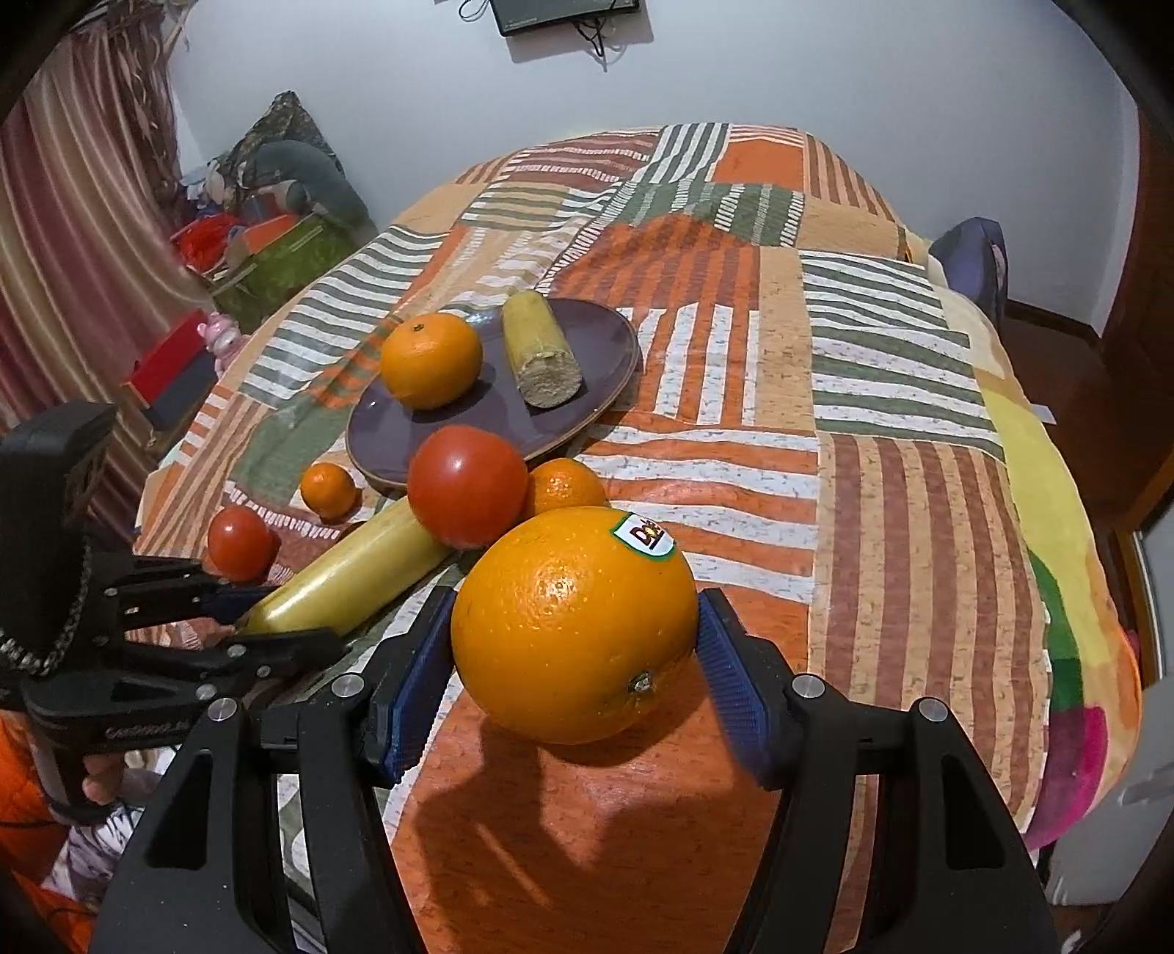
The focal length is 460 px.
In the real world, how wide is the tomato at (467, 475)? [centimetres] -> 4.7 centimetres
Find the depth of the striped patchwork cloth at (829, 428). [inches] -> 8.2 inches
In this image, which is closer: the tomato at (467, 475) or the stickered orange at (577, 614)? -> the stickered orange
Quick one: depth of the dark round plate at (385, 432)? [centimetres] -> 27.3 centimetres
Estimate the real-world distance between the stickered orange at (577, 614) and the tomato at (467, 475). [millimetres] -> 84 millimetres
